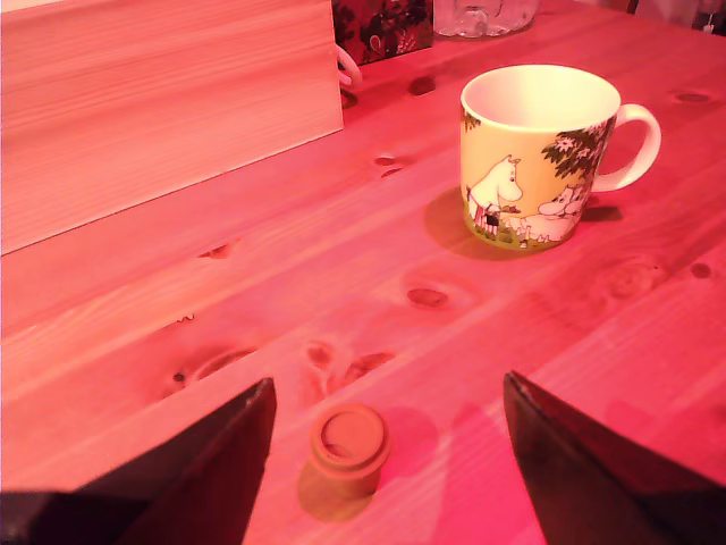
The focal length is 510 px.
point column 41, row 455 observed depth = 8.9 inches
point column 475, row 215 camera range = 12.0 inches
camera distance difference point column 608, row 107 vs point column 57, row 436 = 1.6 inches
